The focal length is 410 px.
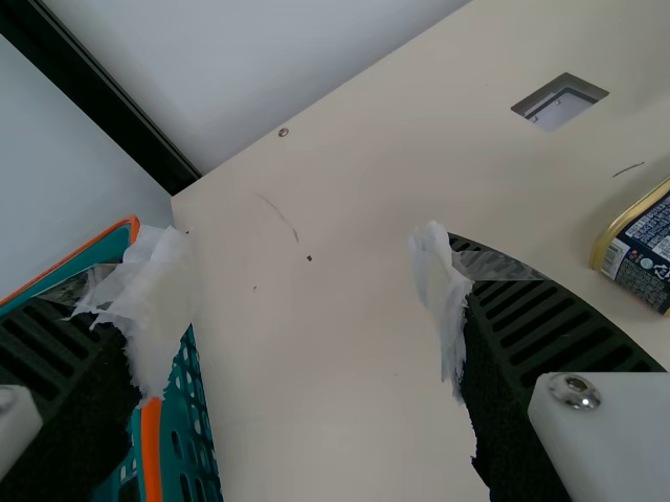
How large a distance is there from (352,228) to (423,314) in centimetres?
11.1

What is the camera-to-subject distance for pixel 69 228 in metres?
0.557

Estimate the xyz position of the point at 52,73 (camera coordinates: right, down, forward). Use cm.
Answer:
(-28.9, -17.4, 41.3)

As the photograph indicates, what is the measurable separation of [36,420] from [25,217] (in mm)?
584

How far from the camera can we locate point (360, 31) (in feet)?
1.772

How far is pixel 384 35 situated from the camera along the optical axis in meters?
0.553

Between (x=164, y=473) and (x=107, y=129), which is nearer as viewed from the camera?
(x=164, y=473)

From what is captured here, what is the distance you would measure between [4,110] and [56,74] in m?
0.087

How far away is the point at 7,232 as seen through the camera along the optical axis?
531 mm

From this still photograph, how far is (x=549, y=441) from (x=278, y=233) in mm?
363

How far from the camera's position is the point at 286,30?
0.509m

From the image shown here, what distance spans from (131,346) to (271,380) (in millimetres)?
243

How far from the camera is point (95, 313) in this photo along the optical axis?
0.301ft

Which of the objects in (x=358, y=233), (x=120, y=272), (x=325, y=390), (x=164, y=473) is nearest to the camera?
(x=120, y=272)

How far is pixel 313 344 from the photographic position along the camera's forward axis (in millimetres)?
324

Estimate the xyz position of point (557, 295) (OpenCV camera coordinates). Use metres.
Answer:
(0.050, 0.012, 0.092)

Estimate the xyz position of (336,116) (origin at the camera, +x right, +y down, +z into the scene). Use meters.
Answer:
(0.002, -0.152, 0.486)

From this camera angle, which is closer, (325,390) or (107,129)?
(325,390)

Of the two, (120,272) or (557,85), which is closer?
(120,272)

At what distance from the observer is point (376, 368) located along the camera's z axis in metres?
0.294

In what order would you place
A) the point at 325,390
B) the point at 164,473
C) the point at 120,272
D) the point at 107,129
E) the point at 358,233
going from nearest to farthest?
the point at 120,272
the point at 164,473
the point at 325,390
the point at 358,233
the point at 107,129

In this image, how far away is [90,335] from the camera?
88 millimetres
